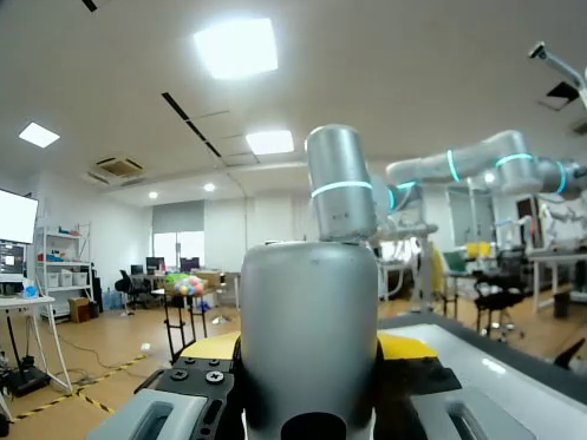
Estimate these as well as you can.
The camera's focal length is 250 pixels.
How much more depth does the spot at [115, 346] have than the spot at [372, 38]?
0.56 metres
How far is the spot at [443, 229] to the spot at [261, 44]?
4.71 metres
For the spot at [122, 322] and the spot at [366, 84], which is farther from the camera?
the spot at [122, 322]
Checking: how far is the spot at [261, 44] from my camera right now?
1.57 metres
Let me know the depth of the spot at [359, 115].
2.78 metres
